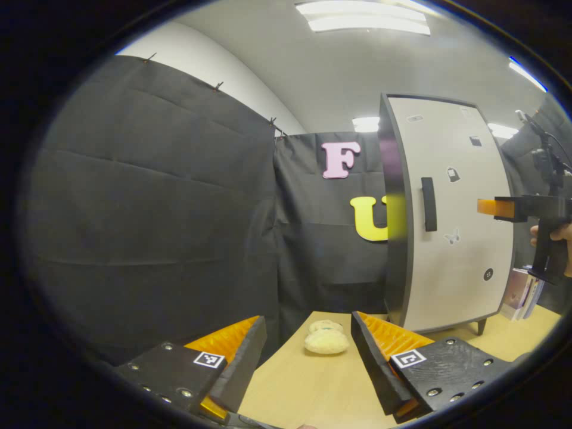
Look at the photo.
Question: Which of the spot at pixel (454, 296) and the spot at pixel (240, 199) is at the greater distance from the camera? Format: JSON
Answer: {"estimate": "spot at pixel (240, 199)"}

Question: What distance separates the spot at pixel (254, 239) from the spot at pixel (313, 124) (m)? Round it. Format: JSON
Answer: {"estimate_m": 2.95}

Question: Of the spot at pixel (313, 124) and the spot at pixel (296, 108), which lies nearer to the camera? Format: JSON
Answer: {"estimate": "spot at pixel (296, 108)"}

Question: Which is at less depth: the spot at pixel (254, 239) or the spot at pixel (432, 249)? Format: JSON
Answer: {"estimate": "spot at pixel (432, 249)"}

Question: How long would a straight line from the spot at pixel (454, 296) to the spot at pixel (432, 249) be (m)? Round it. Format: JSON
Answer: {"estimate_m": 0.18}

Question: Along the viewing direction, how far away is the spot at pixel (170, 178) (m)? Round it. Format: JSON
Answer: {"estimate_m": 0.65}

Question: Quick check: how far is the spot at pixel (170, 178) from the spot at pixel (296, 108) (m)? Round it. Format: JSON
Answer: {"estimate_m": 2.69}

